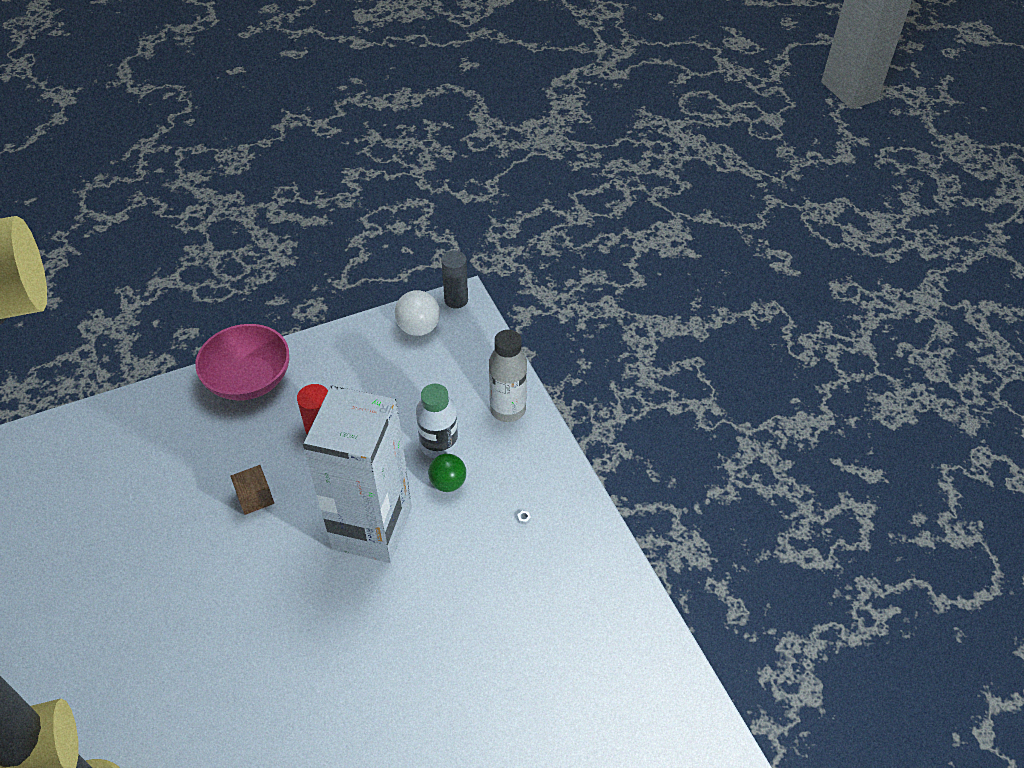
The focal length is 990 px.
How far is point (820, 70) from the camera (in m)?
3.071
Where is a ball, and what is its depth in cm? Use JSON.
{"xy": [447, 472], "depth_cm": 108.5}
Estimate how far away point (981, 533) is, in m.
2.045
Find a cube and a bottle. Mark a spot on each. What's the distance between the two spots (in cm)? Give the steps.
Cube: pixel (252, 489), depth ≈ 107.7 cm
Bottle: pixel (437, 421), depth ≈ 109.2 cm
Gap across the image ≈ 21.2 cm
Depth gap = 109.2 - 107.7 = 1.5 cm
Total distance = √(gap across the image² + depth gap²) = √(21.2² + 1.5²) = 21.3 cm
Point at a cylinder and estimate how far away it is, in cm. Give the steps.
Pixel: (455, 279)
Edge pixels: (453, 251), (456, 307)
Apparent size = √((456 - 453)² + (307 - 251)²) = 56 px
True size ≈ 7.5 cm
Distance from the camera = focal length × true size / apparent size = 990 × 7.5 / 56 = 132.6 cm
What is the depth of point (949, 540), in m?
2.035
